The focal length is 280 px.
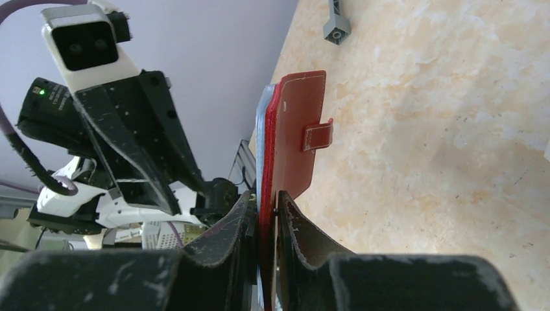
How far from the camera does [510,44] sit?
241 mm

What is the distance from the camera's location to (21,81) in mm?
613

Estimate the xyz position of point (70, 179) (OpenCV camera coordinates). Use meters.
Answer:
(-0.280, 0.030, 0.380)

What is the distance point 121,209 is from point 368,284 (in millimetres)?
582

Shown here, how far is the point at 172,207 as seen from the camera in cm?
19.6

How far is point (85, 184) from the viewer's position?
37.1cm

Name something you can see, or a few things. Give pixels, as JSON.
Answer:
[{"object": "holder", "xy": [294, 129]}]

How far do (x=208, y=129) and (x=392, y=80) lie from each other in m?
0.562

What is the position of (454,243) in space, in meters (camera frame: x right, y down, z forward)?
(0.162, 0.078, 0.251)

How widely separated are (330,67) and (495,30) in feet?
0.870

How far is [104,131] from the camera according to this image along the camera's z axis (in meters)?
0.212

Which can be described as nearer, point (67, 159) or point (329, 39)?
point (329, 39)

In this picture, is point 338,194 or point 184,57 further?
point 184,57

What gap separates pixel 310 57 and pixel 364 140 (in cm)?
26.3

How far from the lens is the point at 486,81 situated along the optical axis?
9.94 inches

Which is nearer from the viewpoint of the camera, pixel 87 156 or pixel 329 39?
pixel 87 156

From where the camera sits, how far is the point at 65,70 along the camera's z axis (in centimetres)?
22.4

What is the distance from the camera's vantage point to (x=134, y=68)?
25.4cm
